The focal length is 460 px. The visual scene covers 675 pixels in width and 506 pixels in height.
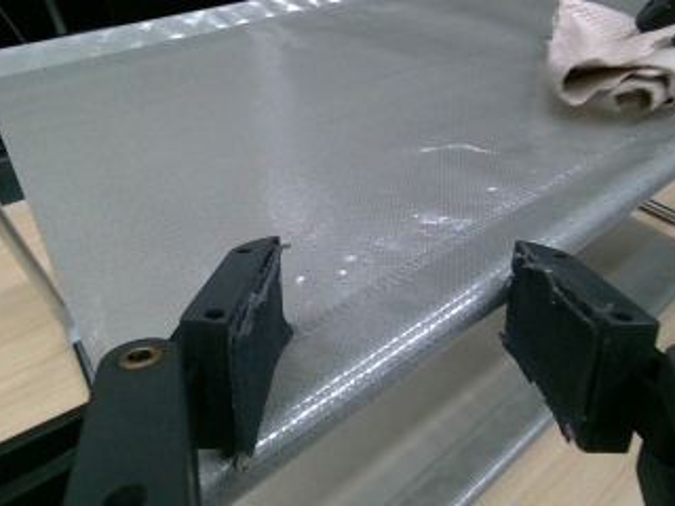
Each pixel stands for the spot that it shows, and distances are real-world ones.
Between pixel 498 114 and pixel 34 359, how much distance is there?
1.135ft

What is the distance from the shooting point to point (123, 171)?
0.192 m

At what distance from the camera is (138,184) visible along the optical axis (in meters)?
0.187

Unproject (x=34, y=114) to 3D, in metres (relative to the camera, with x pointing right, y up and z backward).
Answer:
(-0.140, 0.064, -0.218)

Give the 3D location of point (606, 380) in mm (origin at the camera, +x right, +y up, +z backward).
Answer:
(40, -19, -67)

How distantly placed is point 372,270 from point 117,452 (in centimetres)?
9.7

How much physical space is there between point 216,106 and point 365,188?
9.7cm

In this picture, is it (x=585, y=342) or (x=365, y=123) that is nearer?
(x=585, y=342)

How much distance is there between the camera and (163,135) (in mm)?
211

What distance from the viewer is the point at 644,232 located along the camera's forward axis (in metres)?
0.402

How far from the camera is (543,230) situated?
0.448 ft

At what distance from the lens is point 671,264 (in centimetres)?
36.9

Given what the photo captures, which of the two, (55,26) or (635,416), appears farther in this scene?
(55,26)

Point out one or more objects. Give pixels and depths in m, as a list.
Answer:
- cloth (616, 70): 0.201 m

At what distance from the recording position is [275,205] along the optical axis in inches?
6.90

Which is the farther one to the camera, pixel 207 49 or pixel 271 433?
pixel 207 49

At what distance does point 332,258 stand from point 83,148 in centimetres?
13.0

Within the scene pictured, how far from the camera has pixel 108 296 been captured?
13.5 cm
